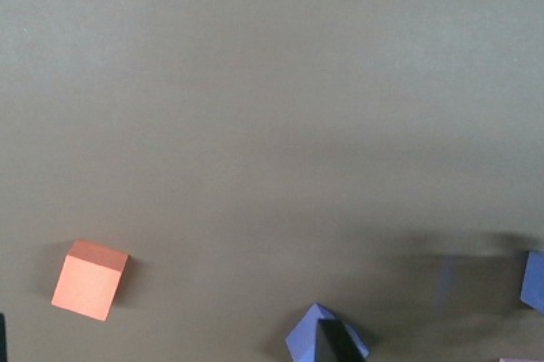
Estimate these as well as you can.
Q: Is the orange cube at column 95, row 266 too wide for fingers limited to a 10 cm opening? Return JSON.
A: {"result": false}
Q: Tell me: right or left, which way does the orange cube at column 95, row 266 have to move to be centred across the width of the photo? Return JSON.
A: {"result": "right"}
